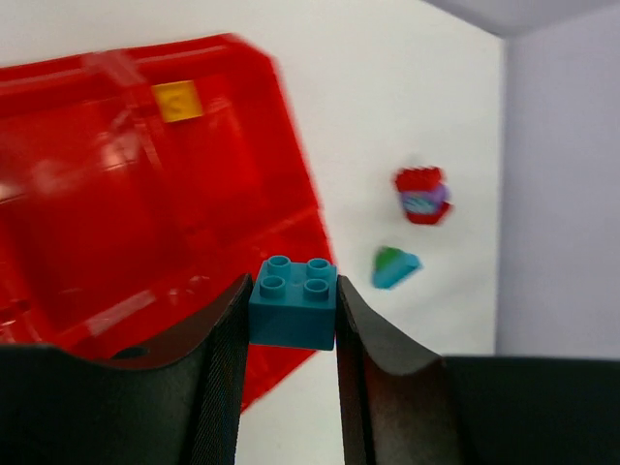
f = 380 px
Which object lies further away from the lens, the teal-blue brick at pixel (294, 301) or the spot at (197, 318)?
The teal-blue brick at pixel (294, 301).
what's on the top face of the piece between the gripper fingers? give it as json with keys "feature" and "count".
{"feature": "round raised studs", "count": 4}
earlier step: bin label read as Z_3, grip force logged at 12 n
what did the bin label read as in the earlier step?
the bin label read as Z_3.
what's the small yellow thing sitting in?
it's in a compartment of the red tray.
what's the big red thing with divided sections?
a compartment tray
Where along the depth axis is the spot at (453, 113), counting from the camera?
0.600 meters.
